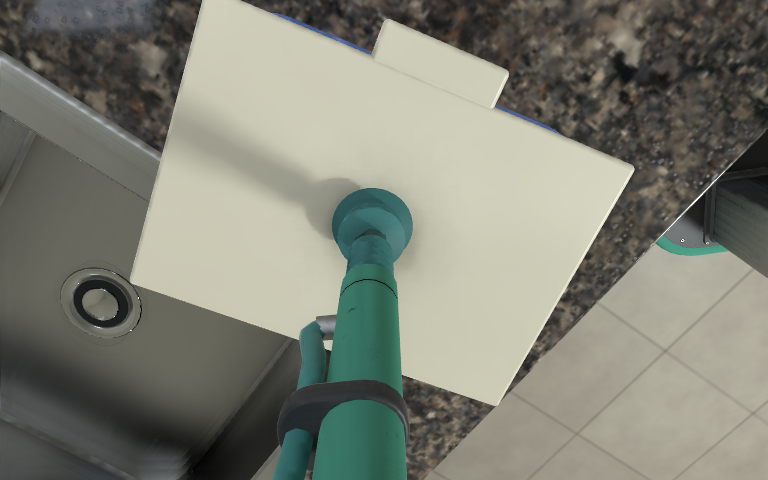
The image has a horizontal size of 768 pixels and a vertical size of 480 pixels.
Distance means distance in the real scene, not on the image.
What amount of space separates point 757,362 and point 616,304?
1.469 feet

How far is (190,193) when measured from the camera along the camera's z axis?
22.6 cm

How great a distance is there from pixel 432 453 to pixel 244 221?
0.36m

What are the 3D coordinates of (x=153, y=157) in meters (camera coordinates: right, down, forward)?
(-0.165, -0.059, 0.407)

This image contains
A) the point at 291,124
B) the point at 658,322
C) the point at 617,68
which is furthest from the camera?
the point at 658,322

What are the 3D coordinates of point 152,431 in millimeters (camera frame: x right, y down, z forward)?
(-292, 241, 718)

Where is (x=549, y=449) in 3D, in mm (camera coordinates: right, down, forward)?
(484, 613, 1667)

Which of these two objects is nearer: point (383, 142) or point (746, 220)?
point (383, 142)

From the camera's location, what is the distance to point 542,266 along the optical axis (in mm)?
238

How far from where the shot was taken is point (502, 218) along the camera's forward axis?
0.23 m

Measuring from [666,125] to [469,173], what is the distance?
9.81 inches

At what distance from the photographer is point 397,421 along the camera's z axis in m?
0.12

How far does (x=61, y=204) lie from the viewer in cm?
60.4

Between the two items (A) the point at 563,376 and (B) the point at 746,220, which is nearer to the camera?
(B) the point at 746,220

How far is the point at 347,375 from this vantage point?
0.12 m

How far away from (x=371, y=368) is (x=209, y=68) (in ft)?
0.45

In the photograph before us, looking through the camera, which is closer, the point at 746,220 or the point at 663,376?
the point at 746,220

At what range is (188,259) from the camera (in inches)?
9.31

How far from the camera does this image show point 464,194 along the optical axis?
0.23 metres

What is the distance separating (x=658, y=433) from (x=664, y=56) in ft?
5.10

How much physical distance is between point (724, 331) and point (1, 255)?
1611mm

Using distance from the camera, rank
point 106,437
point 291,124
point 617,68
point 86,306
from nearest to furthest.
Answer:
point 291,124, point 617,68, point 86,306, point 106,437

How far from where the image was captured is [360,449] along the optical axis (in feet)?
0.34
